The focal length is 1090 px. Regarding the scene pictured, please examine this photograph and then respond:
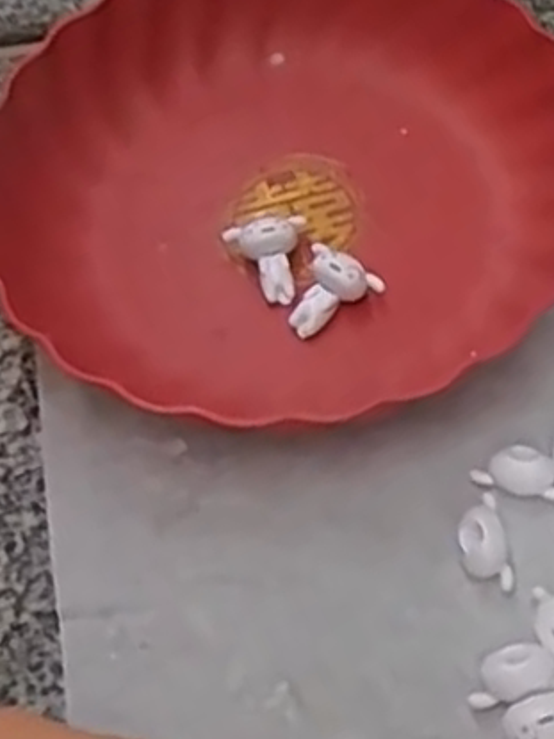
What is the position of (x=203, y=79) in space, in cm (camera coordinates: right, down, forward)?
(-3.5, -13.8, 51.0)

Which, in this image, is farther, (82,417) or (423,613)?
(82,417)

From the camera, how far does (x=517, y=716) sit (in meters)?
0.343

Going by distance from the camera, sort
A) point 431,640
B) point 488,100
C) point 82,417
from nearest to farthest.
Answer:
point 431,640 < point 82,417 < point 488,100

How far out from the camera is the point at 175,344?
1.430ft

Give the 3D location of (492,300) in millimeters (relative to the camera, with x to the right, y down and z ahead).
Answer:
(87, -28, 432)

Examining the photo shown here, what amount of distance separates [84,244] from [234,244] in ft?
0.209

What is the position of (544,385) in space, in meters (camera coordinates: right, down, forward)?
(0.102, 0.006, 0.411)

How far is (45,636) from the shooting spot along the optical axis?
1.264 ft

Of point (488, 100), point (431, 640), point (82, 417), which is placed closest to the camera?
point (431, 640)

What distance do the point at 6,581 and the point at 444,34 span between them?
11.81 inches

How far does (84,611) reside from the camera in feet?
1.267

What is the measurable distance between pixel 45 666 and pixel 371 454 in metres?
0.134

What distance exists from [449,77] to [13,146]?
19.6 centimetres

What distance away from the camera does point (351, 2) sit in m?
0.512

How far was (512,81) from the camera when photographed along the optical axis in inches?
18.24

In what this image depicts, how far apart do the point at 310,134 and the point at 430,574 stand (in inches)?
8.82

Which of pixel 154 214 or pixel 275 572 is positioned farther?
pixel 154 214

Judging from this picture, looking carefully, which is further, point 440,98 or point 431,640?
point 440,98

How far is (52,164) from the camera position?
463mm

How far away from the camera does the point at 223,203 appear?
18.73 inches

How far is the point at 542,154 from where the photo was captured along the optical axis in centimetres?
45.0

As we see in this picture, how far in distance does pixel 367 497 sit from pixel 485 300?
97 mm
